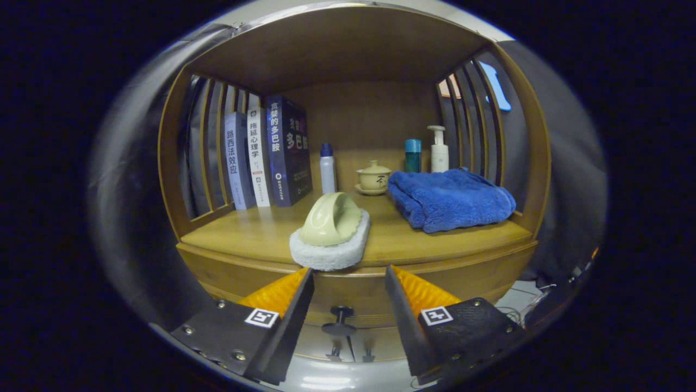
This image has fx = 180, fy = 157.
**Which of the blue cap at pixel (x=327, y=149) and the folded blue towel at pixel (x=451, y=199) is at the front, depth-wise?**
the folded blue towel

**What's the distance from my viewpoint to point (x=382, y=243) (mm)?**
about 181 millimetres

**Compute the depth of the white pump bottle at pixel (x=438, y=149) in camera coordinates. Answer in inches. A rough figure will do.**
about 15 inches

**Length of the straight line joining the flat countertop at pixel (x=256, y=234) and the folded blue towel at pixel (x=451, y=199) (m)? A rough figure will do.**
about 0.26 metres

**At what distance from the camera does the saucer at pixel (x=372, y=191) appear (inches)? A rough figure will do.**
about 15 inches

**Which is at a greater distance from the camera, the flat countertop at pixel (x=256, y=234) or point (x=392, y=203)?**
point (x=392, y=203)

